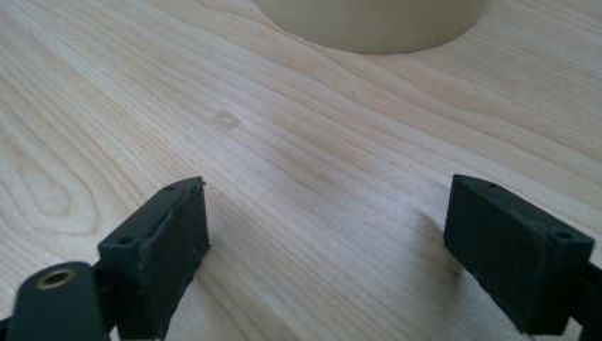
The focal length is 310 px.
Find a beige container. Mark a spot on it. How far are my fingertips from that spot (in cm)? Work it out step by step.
Where the fingertips would meet: pixel (324, 188), depth ≈ 11.2 cm
Beige container: pixel (369, 24), depth ≈ 13.2 cm
Ahead = object depth − fingertip depth = 13.2 − 11.2 = 2.0 cm
Right of the fingertips ≈ 2.1 cm
Down from the fingertips ≈ -6.9 cm
Total distance = √(ahead² + right² + down²) = √(2.0² + 2.1² + (-6.9)²) = 7.5 cm
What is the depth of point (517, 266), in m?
0.06
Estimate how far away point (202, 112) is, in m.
0.13
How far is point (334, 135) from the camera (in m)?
0.12
